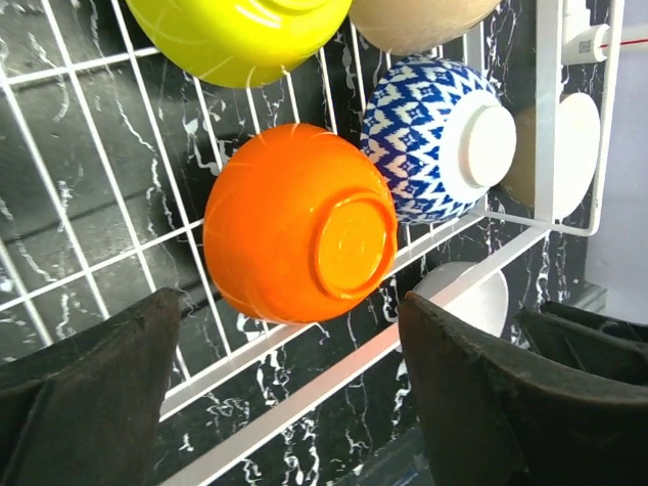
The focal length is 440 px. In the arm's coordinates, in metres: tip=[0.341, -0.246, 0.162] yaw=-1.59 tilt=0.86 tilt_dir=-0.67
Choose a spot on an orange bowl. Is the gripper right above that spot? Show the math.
Orange bowl: pixel (301, 224)
Where the gripper would land: (152, 228)
Gap right in the picture ≈ 0.040 m
Gap up in the picture ≈ 0.013 m
Picture right, in the arm's axes = (cos(yaw), sin(yaw)) = (cos(-1.59), sin(-1.59)) = (-0.019, -1.000)
Picture up, in the arm's axes = (-sin(yaw), cos(yaw)) = (1.000, -0.019)
Move = gap right × picture right + gap up × picture up = 0.040 × (-0.019, -1.000) + 0.013 × (1.000, -0.019) = (0.012, -0.040) m
Target = tip + move = (0.341, -0.246) + (0.012, -0.040) = (0.353, -0.286) m
Distance to move = √(0.012² + (-0.040)²) = 0.042 m
Lined up (within 0.02 m)? 0.042 ≥ 0.02, so no
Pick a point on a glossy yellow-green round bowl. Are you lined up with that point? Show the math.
Glossy yellow-green round bowl: pixel (237, 38)
Where the gripper would land: (152, 228)
Gap right in the picture ≈ 0.013 m
Gap up in the picture ≈ 0.091 m
Picture right, in the arm's axes = (cos(yaw), sin(yaw)) = (cos(-1.59), sin(-1.59)) = (-0.019, -1.000)
Picture up, in the arm's axes = (-sin(yaw), cos(yaw)) = (1.000, -0.019)
Move = gap right × picture right + gap up × picture up = 0.013 × (-0.019, -1.000) + 0.091 × (1.000, -0.019) = (0.091, -0.015) m
Target = tip + move = (0.341, -0.246) + (0.091, -0.015) = (0.432, -0.261) m
Distance to move = √(0.091² + (-0.015)²) = 0.092 m
Lined up (within 0.02 m)? 0.092 ≥ 0.02, so no
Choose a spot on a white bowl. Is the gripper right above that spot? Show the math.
White bowl: pixel (478, 307)
Where the gripper would land: (152, 228)
Gap right in the picture ≈ 0.300 m
Gap up in the picture ≈ -0.106 m
Picture right, in the arm's axes = (cos(yaw), sin(yaw)) = (cos(-1.59), sin(-1.59)) = (-0.019, -1.000)
Picture up, in the arm's axes = (-sin(yaw), cos(yaw)) = (1.000, -0.019)
Move = gap right × picture right + gap up × picture up = 0.300 × (-0.019, -1.000) + (-0.106) × (1.000, -0.019) = (-0.112, -0.298) m
Target = tip + move = (0.341, -0.246) + (-0.112, -0.298) = (0.229, -0.544) m
Distance to move = √((-0.112)² + (-0.298)²) = 0.318 m
Lined up (within 0.02 m)? 0.318 ≥ 0.02, so no
